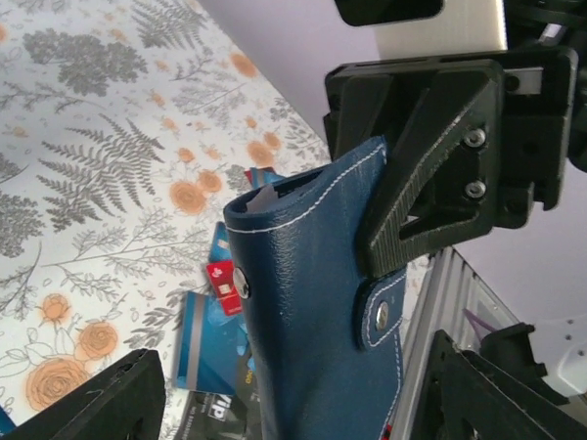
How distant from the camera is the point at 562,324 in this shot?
430 mm

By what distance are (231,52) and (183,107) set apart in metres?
0.18

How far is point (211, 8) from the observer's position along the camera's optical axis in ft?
2.23

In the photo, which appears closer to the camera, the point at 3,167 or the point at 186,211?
the point at 3,167

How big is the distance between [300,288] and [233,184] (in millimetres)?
416

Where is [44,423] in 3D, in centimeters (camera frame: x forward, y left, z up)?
(6.1, 3.6, -3.0)

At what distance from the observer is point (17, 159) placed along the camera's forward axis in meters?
0.35

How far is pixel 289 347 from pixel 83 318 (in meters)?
0.28

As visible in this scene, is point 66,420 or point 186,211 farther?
point 186,211

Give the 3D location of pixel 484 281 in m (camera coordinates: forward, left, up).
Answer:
(0.781, -0.356, -0.114)

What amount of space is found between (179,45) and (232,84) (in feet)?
0.28

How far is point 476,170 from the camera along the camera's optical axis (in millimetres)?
155

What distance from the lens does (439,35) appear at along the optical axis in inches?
6.51

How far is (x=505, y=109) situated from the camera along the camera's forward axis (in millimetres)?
165

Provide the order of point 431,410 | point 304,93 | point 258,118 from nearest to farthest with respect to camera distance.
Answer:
1. point 431,410
2. point 258,118
3. point 304,93

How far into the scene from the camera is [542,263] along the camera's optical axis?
0.72 metres

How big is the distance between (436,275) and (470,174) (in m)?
0.57

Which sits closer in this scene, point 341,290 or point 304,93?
point 341,290

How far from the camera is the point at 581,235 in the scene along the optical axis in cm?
66.9

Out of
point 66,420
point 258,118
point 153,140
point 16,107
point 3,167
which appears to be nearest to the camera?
point 66,420

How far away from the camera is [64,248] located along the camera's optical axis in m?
0.34

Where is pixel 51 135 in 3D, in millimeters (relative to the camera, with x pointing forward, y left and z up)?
(382, 219, 76)

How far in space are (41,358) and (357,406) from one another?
10.24 inches
